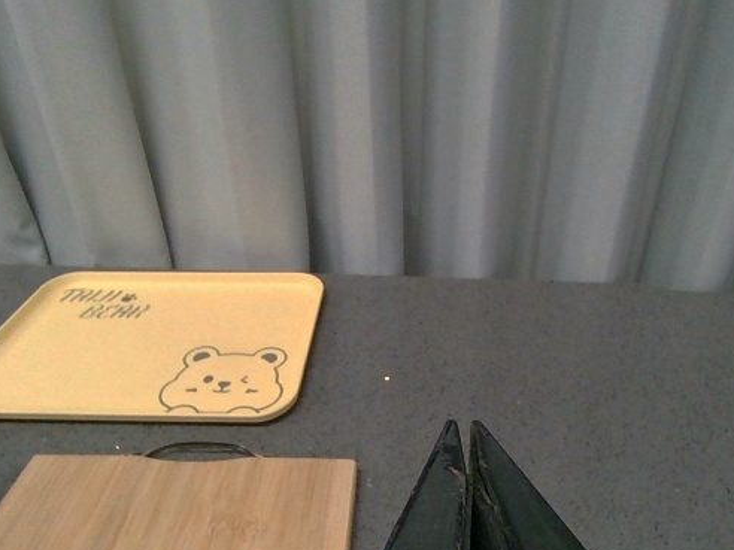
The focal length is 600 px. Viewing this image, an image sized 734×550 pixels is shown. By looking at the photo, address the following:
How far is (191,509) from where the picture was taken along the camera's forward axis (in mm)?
393

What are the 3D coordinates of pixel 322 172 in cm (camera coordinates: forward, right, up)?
(64.8, -4.6, 11.0)

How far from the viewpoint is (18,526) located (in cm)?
38.4

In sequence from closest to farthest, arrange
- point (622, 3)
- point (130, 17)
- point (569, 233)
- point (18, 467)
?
point (18, 467)
point (622, 3)
point (130, 17)
point (569, 233)

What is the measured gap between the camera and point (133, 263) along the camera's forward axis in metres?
0.703

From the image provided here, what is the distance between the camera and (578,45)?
57.4 centimetres

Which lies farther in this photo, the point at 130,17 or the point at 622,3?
the point at 130,17

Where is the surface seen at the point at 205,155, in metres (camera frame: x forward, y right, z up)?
(0.627, -0.166, 0.122)

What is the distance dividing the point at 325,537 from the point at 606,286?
439mm

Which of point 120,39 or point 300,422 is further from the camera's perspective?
point 120,39

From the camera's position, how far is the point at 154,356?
565 mm

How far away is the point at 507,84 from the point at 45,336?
52.0 cm

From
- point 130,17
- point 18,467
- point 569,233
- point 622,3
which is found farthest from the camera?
point 569,233

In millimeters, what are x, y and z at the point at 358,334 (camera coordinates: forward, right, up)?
(589, -8, -59)

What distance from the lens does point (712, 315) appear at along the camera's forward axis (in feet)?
1.969

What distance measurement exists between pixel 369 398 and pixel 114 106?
0.381m

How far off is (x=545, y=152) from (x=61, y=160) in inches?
19.62

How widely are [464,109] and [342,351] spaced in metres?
0.272

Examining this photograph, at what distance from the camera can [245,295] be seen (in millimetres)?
654

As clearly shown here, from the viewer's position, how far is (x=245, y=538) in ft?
1.215

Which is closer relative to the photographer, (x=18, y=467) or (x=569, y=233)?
(x=18, y=467)

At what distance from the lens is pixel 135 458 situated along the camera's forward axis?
0.432m

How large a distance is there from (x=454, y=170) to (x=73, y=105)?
381 mm
